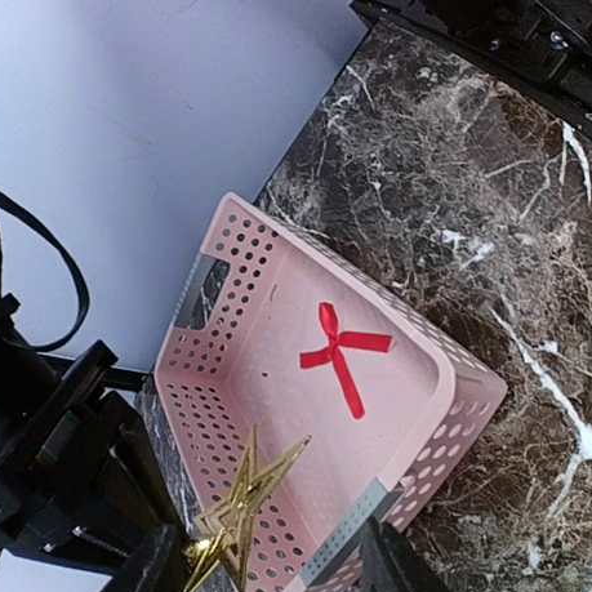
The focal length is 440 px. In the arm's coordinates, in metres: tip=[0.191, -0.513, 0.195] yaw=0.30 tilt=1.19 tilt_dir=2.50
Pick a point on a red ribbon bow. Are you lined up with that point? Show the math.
Red ribbon bow: pixel (373, 342)
Spot straight below the gripper: (554, 491)
Gap right in the image ≈ -0.116 m
Gap up in the image ≈ 0.121 m
Image right, in the arm's axes = (cos(yaw), sin(yaw)) = (cos(0.30), sin(0.30)) = (0.955, 0.296)
Image up, in the arm's axes = (-sin(yaw), cos(yaw)) = (-0.296, 0.955)
Move = gap right × image right + gap up × image up = -0.116 × (0.955, 0.296) + 0.121 × (-0.296, 0.955) = (-0.147, 0.081) m
New position = tip + move = (0.191, -0.513) + (-0.147, 0.081) = (0.044, -0.432) m
Length of the move = √((-0.147)² + 0.081²) = 0.168 m
Lined up (within 0.02 m)? 0.168 ≥ 0.02, so no
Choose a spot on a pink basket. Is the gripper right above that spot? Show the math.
Pink basket: pixel (230, 374)
Spot straight below the gripper: (554, 491)
Gap right in the image ≈ -0.320 m
Gap up in the image ≈ 0.148 m
Image right, in the arm's axes = (cos(yaw), sin(yaw)) = (cos(0.30), sin(0.30)) = (0.955, 0.296)
Image up, in the arm's axes = (-sin(yaw), cos(yaw)) = (-0.296, 0.955)
Move = gap right × image right + gap up × image up = -0.320 × (0.955, 0.296) + 0.148 × (-0.296, 0.955) = (-0.349, 0.047) m
New position = tip + move = (0.191, -0.513) + (-0.349, 0.047) = (-0.158, -0.466) m
Length of the move = √((-0.349)² + 0.047²) = 0.352 m
Lined up (within 0.02 m)? 0.352 ≥ 0.02, so no
